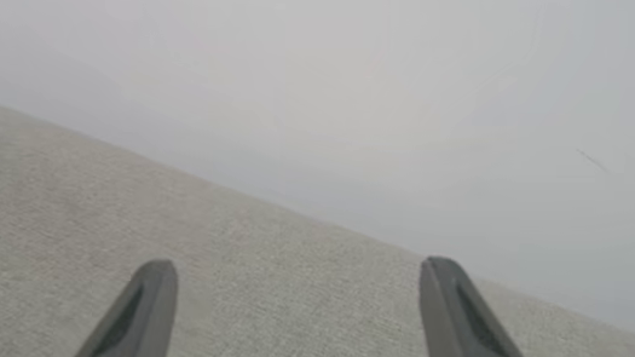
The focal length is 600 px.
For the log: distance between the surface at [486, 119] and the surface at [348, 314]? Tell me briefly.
22.2 cm
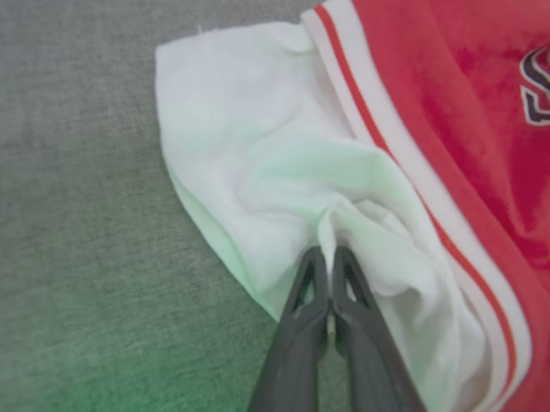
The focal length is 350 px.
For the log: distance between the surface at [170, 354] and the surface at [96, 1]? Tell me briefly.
12.0 cm
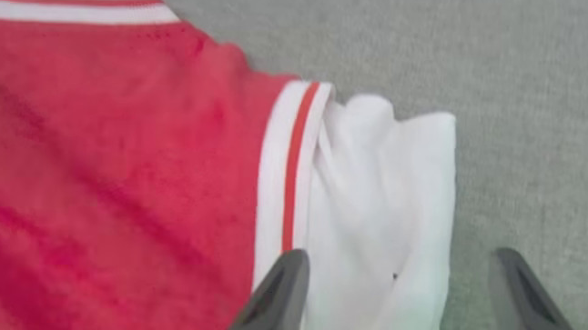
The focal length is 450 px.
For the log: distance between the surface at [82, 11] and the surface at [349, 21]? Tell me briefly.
11.9 cm
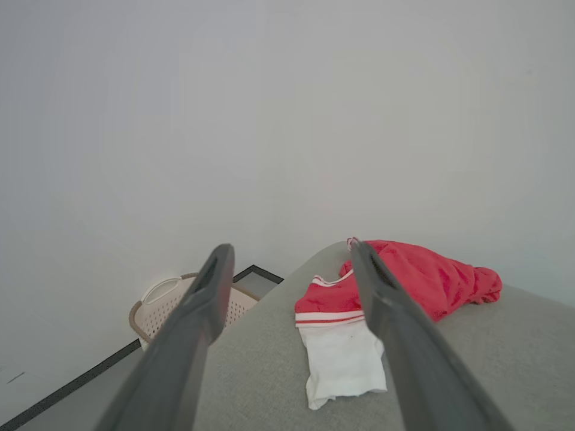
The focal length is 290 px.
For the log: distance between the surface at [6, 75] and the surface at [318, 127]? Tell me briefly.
61.2 cm
